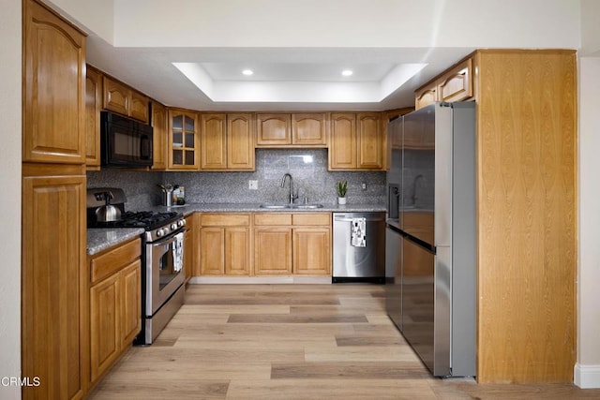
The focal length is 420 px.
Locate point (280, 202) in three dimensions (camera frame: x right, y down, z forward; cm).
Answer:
(-26, 4, 566)

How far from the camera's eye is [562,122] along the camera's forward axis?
8.54ft

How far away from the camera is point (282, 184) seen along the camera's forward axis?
561 centimetres

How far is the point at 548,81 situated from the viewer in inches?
103

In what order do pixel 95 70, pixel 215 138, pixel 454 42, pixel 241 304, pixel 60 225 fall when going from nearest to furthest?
pixel 60 225 → pixel 454 42 → pixel 95 70 → pixel 241 304 → pixel 215 138

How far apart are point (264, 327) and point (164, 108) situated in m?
2.80

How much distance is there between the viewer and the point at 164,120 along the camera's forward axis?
4.89 metres

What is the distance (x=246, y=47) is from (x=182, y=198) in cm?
320

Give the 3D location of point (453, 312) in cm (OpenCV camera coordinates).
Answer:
(96, 71, 266)

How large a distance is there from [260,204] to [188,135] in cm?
126

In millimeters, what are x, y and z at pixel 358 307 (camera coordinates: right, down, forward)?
(571, 1050, 4117)

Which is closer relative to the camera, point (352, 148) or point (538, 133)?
point (538, 133)

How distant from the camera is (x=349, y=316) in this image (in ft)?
12.7

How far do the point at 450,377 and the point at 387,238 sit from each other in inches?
54.0

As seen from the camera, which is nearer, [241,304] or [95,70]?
[95,70]

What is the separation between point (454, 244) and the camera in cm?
263

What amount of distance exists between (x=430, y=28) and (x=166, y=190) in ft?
12.3

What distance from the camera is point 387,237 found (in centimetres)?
381

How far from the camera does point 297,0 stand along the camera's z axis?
258 centimetres

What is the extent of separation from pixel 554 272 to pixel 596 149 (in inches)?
31.2

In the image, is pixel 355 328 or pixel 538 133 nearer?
pixel 538 133

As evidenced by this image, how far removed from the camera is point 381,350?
122 inches

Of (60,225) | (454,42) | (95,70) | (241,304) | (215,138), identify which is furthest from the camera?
(215,138)
